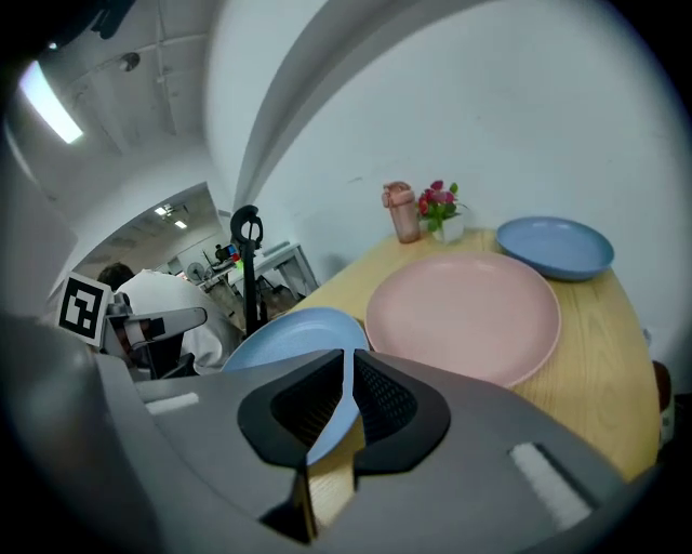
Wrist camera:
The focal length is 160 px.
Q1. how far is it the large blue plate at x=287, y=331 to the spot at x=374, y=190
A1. 532 mm.

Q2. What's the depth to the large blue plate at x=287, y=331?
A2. 271 mm.

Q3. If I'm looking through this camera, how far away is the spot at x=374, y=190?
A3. 554 mm.

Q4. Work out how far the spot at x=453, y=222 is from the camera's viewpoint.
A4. 338 mm.

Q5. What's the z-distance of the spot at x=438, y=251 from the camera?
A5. 360 mm.

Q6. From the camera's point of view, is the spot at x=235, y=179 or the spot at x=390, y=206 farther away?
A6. The spot at x=235, y=179.

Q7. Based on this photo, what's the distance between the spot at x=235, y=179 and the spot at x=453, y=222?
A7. 1685 mm.

